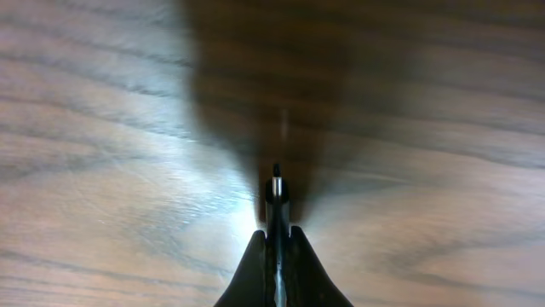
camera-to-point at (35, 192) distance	9.1 centimeters
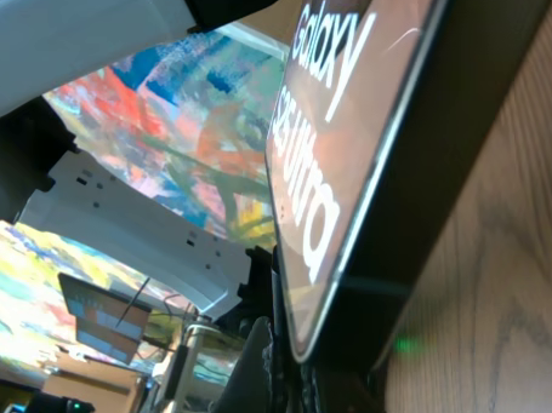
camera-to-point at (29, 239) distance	174.0 centimeters
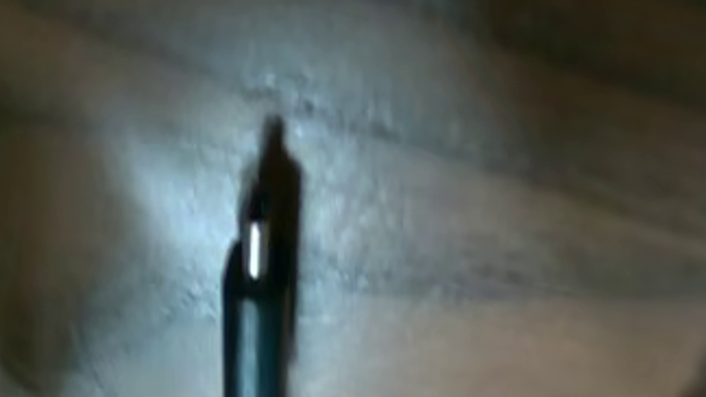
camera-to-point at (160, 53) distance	6.3 centimeters
